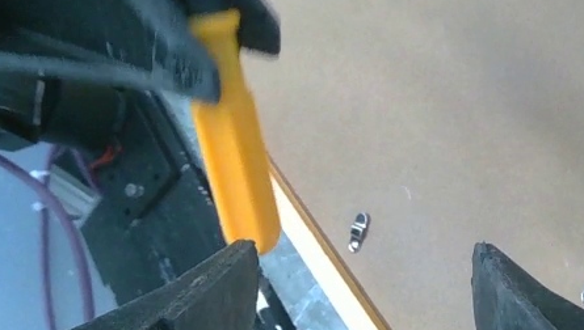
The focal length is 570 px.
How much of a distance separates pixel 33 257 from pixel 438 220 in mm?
405

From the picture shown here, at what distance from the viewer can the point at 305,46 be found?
38.9 centimetres

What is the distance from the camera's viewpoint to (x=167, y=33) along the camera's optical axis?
5.68 inches

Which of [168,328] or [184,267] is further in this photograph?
[184,267]

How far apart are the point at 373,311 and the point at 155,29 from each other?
220 millimetres

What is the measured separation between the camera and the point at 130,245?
470 mm

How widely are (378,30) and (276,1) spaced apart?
0.312 ft

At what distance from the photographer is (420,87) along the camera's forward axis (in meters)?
0.325

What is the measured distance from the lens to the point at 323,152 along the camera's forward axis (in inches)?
14.24

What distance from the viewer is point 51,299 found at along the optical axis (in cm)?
52.5

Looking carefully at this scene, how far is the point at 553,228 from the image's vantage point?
0.856 feet

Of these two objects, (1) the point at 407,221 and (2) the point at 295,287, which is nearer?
(1) the point at 407,221

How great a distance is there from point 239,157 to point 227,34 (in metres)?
0.033

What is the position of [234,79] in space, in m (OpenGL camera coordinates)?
(-0.015, 0.023, -0.156)

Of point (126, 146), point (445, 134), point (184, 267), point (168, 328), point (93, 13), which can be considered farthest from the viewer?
point (126, 146)

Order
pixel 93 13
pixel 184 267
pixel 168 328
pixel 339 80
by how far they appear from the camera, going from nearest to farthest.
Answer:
pixel 168 328
pixel 93 13
pixel 339 80
pixel 184 267

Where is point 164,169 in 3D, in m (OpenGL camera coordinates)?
(-0.095, -0.004, -0.455)

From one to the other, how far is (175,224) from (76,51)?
29.5 centimetres

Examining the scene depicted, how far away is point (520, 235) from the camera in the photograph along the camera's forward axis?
0.271 meters

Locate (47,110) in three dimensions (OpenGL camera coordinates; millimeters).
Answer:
(-174, 39, -447)

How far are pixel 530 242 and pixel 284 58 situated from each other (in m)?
0.212

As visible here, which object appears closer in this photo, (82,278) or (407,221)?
(407,221)

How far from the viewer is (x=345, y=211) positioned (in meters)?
0.342
